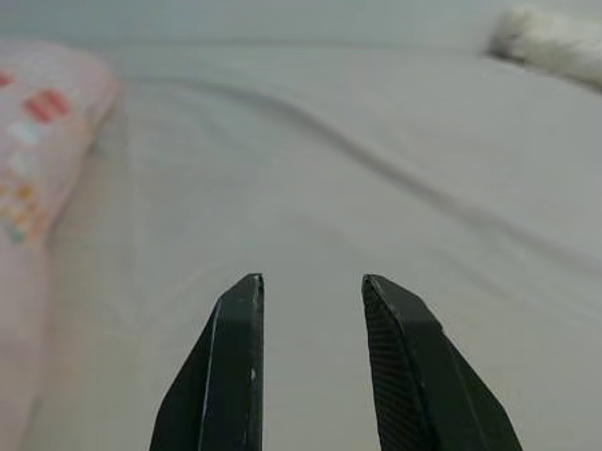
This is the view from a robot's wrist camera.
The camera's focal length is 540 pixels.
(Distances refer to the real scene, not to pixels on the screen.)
Calculate the distance from the spot at pixel (106,384) to the spot at pixel (4,201). Reply in plain English.
Answer: roughly 126mm
Calculate the distance from the spot at pixel (74,364) to the spot at pixel (34,440). Reply in plain English.
Answer: roughly 50mm
Calculate the distance from the spot at pixel (324,149) to the spot at pixel (551,79). Reply in plain English.
Answer: roughly 479mm
Between the spot at pixel (551,79) and the spot at pixel (4,201), which is further from where the shot was taken? Reply in plain English.
Answer: It would be the spot at pixel (551,79).
The spot at pixel (106,384) closer than 170mm to the lens?
Answer: no
Is it more than 400mm from the camera to the spot at pixel (74,364)?
Answer: no
Does the spot at pixel (34,440) or the spot at pixel (324,149) sit farther from the camera? Reply in plain English.
Answer: Looks like the spot at pixel (324,149).
The spot at pixel (462,222) — depth? Reply in plain English.
Answer: Somewhere near 450mm.
